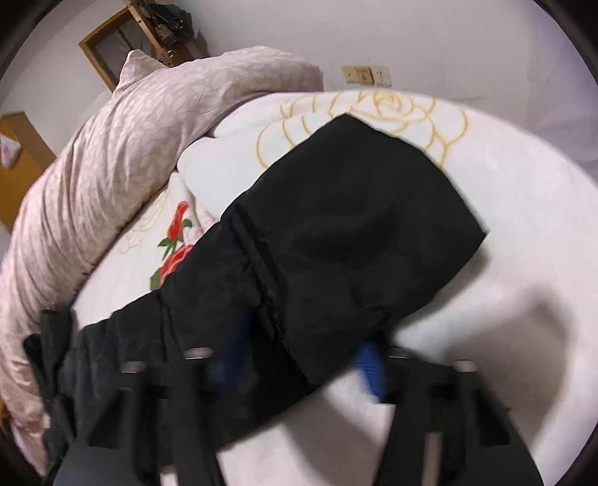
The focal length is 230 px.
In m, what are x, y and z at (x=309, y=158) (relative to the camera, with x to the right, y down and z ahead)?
(0.006, -0.048, 0.113)

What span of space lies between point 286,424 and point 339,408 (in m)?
0.030

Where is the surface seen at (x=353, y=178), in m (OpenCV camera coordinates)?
(0.026, -0.033, 0.099)

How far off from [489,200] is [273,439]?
163 millimetres

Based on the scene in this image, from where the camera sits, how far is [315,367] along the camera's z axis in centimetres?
9.1

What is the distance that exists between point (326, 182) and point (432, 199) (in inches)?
1.96

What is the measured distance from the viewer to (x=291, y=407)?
0.317ft

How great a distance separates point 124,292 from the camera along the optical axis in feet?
0.822

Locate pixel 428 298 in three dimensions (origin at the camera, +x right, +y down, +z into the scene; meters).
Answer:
(0.053, 0.019, 0.081)

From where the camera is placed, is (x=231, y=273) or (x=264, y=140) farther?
(x=264, y=140)

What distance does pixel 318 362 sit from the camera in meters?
0.090

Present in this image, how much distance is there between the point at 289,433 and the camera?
8.9 centimetres

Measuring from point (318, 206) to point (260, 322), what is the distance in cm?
5.9

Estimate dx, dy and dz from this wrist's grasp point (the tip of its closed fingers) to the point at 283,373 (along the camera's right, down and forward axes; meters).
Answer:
(-0.007, 0.019, -0.035)

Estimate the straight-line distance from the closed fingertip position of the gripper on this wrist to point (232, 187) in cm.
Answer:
12.1

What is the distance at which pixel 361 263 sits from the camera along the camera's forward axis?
0.092m

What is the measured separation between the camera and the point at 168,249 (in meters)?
0.227

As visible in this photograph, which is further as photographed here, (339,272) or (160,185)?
(160,185)

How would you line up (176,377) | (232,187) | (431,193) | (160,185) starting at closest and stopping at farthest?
(176,377) → (431,193) → (232,187) → (160,185)

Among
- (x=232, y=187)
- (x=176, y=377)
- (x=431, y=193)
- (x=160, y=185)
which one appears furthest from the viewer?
(x=160, y=185)

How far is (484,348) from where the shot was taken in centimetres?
6.4

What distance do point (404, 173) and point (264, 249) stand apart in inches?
2.92

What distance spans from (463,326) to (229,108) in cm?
37.1

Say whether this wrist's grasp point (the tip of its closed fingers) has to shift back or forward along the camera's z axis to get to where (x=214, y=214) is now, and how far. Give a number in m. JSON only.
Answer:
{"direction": "forward", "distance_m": 0.068}

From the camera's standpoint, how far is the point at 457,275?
0.268 feet

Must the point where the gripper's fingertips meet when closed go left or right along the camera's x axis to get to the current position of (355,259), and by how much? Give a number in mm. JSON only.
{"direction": "right", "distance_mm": 23}

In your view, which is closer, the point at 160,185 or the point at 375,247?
the point at 375,247
